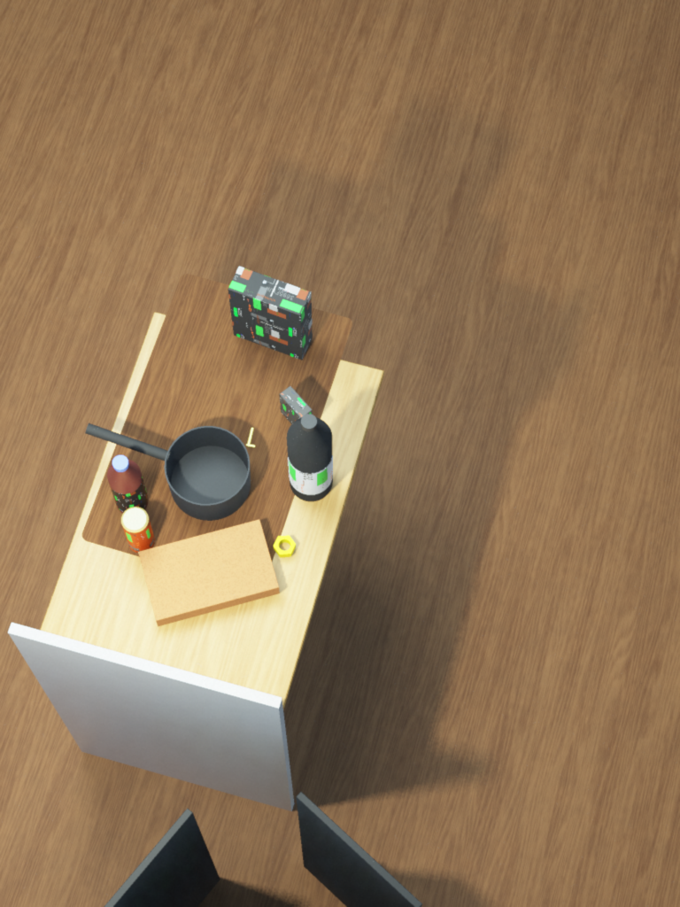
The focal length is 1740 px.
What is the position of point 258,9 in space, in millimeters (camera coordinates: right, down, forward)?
(-232, -1274, 4982)

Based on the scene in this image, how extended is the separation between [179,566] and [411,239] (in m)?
1.589

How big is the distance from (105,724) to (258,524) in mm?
653

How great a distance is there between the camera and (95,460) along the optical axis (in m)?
4.454

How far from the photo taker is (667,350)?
4575 mm

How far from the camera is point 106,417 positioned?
4499mm

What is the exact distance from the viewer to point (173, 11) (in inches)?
195.96

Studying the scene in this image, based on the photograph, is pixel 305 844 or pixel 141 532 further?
pixel 305 844

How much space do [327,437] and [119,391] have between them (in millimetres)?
1348

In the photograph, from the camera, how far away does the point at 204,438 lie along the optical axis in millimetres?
3527

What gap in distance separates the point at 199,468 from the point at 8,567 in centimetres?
100.1

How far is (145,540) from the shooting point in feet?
11.208

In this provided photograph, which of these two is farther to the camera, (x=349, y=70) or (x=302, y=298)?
(x=349, y=70)

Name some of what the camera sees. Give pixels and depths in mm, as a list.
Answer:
- box (208,572): 3420 mm
- bottle (310,458): 3305 mm

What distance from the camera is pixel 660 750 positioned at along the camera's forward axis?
4.173 m

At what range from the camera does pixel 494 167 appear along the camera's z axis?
4.784m

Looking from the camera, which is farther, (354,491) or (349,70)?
(349,70)

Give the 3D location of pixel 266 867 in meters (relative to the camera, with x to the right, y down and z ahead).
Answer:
(-0.173, 0.969, 4.067)
